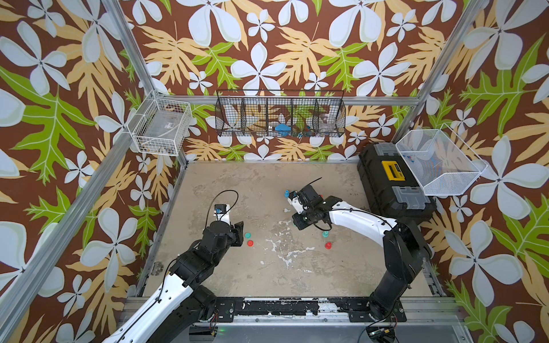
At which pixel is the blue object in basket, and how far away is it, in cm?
(283, 129), 96.5 cm
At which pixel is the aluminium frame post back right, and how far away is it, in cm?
(432, 86), 88.4 cm
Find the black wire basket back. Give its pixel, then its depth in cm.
(284, 113), 100.5 cm
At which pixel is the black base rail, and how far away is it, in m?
(224, 310), 0.758 m
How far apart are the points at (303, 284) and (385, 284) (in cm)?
32.7
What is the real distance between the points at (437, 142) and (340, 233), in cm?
55.4
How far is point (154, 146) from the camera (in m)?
0.795
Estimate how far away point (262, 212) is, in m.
1.022
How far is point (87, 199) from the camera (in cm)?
57.3
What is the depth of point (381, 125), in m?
1.085
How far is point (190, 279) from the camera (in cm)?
49.8
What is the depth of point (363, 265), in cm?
86.6
